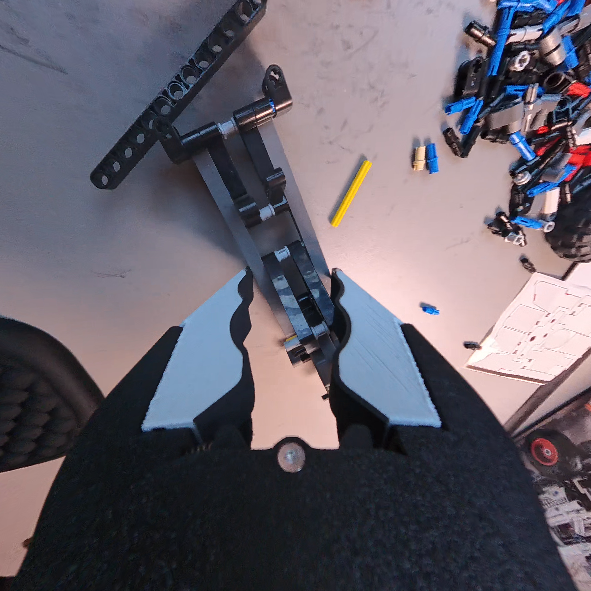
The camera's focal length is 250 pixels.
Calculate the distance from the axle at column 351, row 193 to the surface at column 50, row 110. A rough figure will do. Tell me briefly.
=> Straight line: 15 centimetres.
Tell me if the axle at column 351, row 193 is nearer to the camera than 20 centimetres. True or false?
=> True
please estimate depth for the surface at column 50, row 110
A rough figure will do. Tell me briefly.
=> Its depth is about 11 centimetres.
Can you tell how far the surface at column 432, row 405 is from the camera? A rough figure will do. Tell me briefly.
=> Its depth is about 7 centimetres.
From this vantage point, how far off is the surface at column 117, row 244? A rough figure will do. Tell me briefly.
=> Its depth is about 14 centimetres.
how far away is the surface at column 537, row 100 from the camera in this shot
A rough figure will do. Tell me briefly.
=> Close to 14 centimetres.
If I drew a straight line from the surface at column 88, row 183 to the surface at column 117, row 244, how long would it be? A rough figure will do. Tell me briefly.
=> Around 3 centimetres, point to point.
